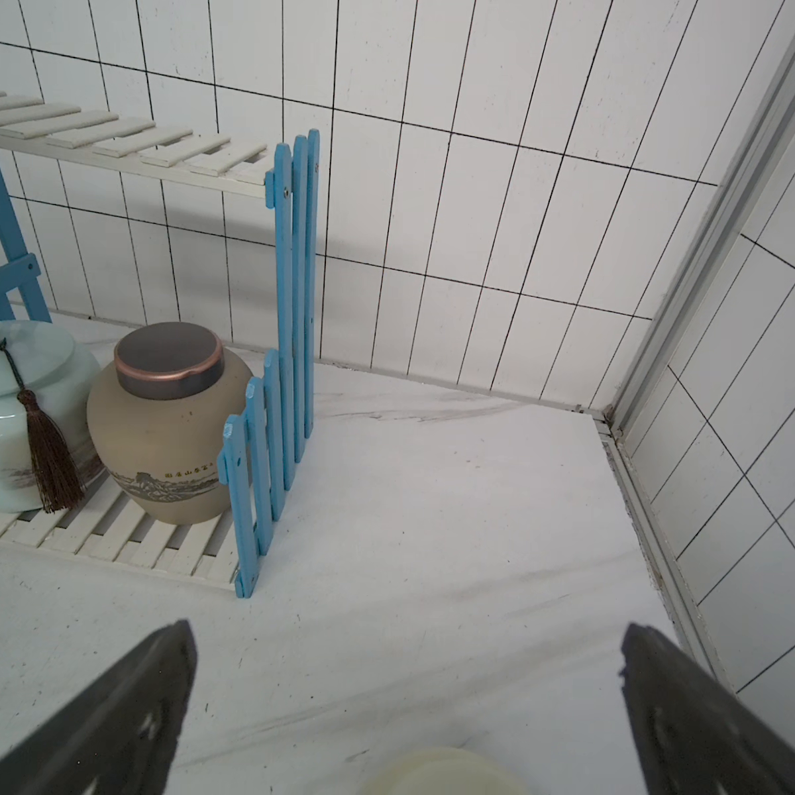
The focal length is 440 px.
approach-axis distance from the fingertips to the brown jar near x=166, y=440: 201 mm
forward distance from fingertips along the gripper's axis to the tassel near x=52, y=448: 218 mm
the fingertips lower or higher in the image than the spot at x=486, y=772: higher
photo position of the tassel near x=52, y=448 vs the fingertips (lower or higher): higher
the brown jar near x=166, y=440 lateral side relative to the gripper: left
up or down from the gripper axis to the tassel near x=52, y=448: down
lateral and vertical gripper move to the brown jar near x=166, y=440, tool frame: left: 170 mm; down: 74 mm
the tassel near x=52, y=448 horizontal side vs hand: left
